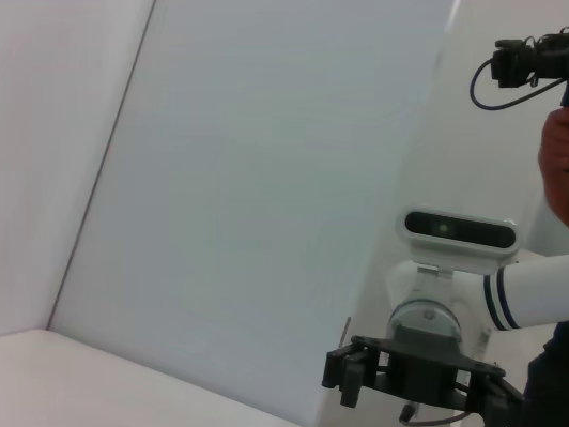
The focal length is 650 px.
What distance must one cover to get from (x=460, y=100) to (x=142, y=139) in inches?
42.53

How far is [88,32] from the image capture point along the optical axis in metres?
0.77

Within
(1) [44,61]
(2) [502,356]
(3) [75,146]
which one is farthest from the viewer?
(2) [502,356]

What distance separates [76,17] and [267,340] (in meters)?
0.46

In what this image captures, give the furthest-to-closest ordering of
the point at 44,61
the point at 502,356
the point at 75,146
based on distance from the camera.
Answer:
the point at 502,356
the point at 75,146
the point at 44,61

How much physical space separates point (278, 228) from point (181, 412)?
0.860 feet

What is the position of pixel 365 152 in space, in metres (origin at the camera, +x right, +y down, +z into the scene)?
(0.106, -0.080, 0.851)

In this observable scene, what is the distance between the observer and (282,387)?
856 mm

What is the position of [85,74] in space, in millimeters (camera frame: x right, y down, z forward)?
(-237, -165, 789)

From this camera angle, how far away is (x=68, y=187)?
0.84m

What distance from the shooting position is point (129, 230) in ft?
2.93

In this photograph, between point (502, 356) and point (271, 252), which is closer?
point (271, 252)

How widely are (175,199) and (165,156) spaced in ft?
0.20

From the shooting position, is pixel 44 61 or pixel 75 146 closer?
pixel 44 61

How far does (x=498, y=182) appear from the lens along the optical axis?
1729mm

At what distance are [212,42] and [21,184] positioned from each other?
1.020 ft

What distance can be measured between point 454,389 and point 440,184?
1307 millimetres

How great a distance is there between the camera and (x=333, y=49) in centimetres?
85.4

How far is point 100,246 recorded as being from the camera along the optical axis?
2.944ft

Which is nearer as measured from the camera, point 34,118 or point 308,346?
point 34,118

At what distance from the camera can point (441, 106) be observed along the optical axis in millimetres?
1734

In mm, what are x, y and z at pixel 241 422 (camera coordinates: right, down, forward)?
(-52, 251, 782)

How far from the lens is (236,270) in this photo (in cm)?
86.9
